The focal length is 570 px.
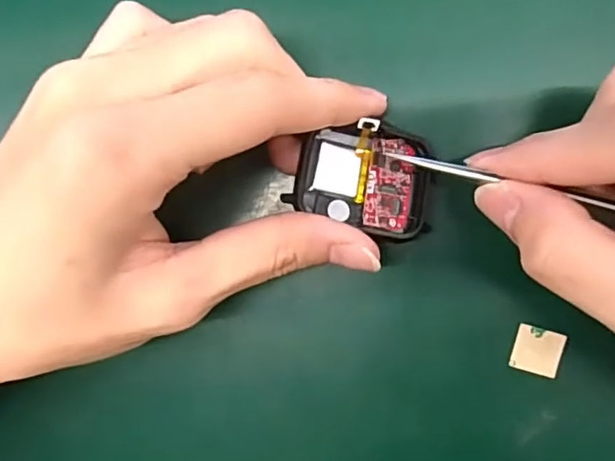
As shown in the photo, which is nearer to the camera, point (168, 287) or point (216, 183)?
point (168, 287)

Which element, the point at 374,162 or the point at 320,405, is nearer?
the point at 374,162

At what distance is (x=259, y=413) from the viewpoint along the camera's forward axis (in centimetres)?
21.0

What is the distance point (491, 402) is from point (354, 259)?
75 millimetres

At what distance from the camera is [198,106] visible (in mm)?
143

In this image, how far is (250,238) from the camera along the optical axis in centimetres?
16.8

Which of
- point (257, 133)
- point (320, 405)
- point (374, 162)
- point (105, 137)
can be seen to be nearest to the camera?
point (105, 137)

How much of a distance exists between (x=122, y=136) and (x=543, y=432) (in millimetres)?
165

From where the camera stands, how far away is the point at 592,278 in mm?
142

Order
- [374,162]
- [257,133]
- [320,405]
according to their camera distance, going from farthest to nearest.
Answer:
[320,405], [374,162], [257,133]

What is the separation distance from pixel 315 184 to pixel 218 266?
41 mm

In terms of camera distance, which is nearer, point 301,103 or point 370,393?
point 301,103

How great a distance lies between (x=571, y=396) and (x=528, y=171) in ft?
0.28

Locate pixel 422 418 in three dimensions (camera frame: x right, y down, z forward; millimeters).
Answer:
(41, 67, 202)

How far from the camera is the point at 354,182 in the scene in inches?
7.28

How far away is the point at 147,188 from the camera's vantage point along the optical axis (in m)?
0.14

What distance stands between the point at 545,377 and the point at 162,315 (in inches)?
5.05

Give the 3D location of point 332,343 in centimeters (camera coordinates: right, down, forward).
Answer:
(0.9, 4.0, 20.3)

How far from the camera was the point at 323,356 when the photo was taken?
0.667 ft

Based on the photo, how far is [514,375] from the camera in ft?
0.64

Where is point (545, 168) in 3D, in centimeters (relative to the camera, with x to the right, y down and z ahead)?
(6.4, -1.7, 15.3)

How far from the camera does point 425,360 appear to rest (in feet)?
0.66
